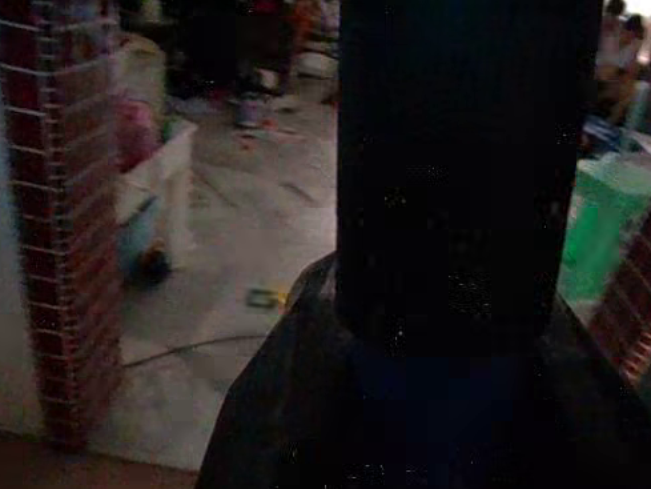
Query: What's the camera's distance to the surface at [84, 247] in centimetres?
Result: 82.6 centimeters
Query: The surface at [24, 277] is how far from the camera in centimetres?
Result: 80.3 centimeters
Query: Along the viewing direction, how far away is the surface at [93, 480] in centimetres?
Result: 93.8 centimeters
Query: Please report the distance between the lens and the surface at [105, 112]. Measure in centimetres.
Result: 81.0 centimeters
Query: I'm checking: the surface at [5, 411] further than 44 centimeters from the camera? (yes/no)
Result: yes
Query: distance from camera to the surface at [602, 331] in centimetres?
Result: 92.9 centimeters
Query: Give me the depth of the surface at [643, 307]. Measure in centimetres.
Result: 83.2 centimeters
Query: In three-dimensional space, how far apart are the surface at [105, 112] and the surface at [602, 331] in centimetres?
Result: 88.6 centimeters
